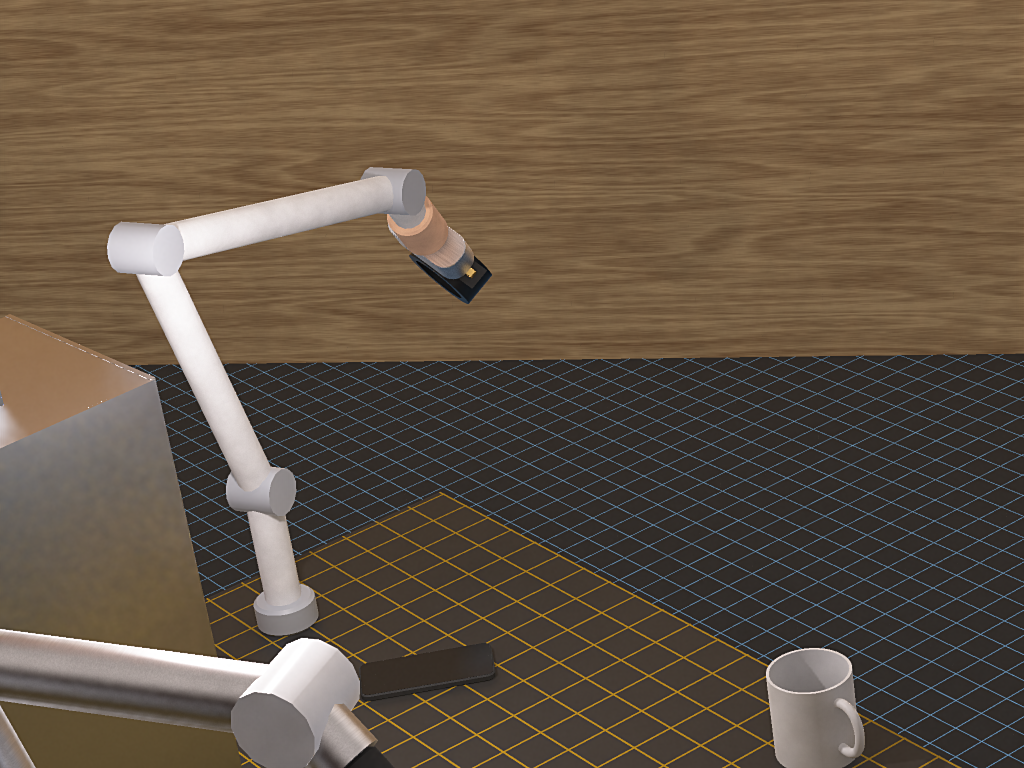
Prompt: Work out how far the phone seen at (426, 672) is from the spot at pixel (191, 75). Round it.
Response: ~2.6 m.

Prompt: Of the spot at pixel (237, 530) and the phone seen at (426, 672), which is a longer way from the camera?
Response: The spot at pixel (237, 530).

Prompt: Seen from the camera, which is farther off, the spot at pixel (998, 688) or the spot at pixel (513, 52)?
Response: The spot at pixel (513, 52).

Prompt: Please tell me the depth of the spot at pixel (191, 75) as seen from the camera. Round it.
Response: ~5.2 m.

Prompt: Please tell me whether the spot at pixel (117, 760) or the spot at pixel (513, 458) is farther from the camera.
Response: The spot at pixel (513, 458).

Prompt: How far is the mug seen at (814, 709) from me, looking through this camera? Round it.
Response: ~2.6 m.

